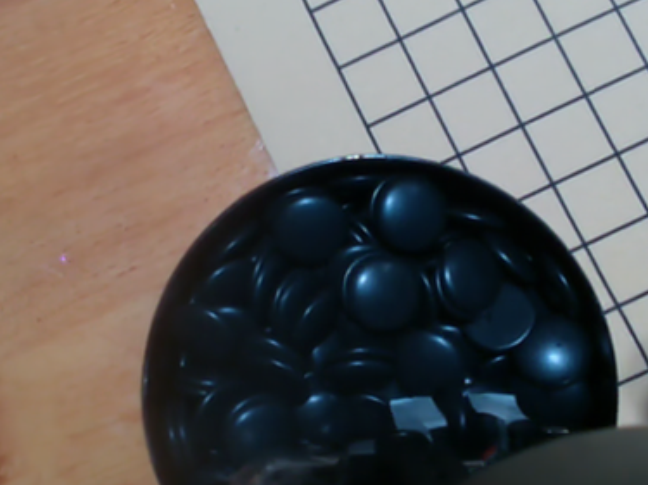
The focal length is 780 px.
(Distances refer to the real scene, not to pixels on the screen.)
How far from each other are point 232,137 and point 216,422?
0.10 meters

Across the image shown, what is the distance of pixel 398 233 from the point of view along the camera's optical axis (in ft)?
0.72

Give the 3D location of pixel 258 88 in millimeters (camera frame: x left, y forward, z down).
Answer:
(23, 270, -53)

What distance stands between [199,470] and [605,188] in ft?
0.52

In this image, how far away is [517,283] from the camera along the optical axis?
224 millimetres

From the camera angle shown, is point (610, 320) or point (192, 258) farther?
point (610, 320)

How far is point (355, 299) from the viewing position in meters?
0.22

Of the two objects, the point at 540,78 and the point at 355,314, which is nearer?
the point at 355,314

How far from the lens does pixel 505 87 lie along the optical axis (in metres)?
0.27

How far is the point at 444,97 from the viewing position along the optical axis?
0.27m

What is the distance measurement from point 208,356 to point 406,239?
6.6cm

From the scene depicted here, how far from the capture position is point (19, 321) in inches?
10.39

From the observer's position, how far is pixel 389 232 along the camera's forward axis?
0.725 feet

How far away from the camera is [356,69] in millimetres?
270

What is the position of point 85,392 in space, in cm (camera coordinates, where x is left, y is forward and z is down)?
(8.0, 26.1, 5.0)

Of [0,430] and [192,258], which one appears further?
[0,430]

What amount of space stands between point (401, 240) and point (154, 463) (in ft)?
0.30

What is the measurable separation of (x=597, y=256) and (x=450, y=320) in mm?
70

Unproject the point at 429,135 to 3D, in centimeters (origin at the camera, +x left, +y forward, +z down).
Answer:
(-3.6, 26.8, -3.7)

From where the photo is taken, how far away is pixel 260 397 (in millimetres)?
221

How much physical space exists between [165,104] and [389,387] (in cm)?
12.6
